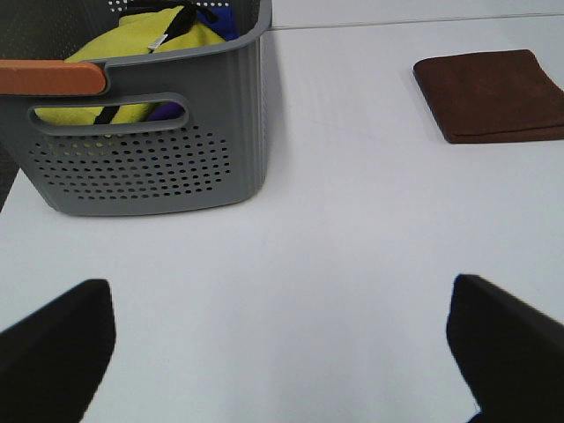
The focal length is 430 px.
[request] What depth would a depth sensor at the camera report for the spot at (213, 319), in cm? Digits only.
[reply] 36.3
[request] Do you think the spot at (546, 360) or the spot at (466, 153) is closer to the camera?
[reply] spot at (546, 360)
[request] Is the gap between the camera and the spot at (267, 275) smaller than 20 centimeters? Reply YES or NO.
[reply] NO
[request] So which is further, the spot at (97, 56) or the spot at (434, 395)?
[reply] spot at (97, 56)
